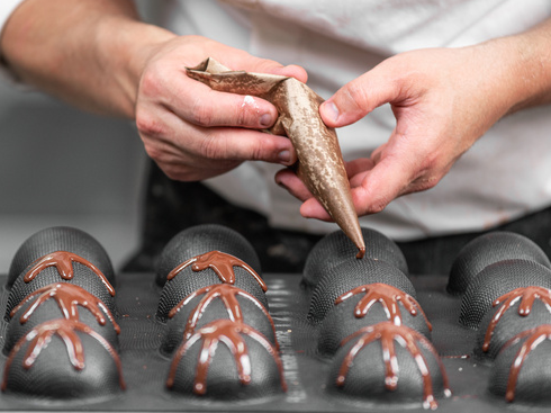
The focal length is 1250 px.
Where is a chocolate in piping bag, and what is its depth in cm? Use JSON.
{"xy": [299, 133], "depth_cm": 81.1}
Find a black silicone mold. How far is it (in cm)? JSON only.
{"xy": [63, 362], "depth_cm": 69.2}
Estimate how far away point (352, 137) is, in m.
0.997
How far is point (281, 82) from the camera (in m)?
0.814
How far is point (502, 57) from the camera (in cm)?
89.3
